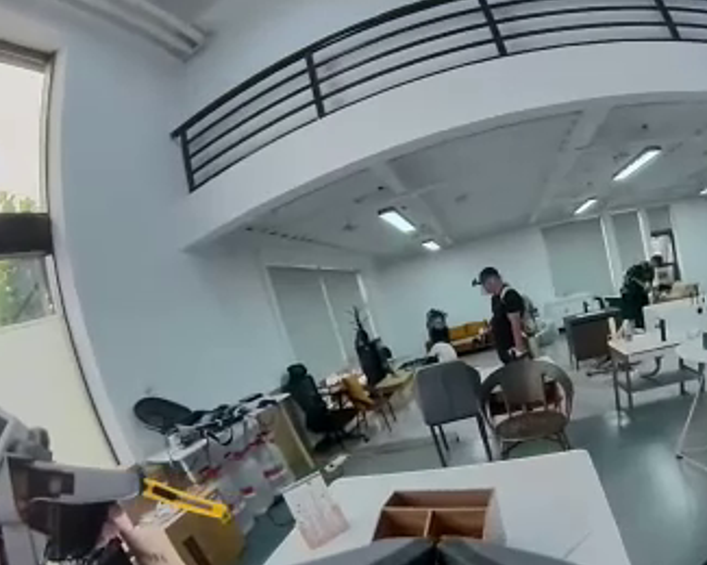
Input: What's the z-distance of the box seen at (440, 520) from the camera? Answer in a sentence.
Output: It's roughly 0.40 meters from the lens.
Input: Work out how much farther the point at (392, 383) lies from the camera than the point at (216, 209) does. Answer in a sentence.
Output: My estimate is 1.51 meters.
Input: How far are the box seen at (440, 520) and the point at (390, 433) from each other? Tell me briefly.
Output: About 3.49 meters, straight-line.
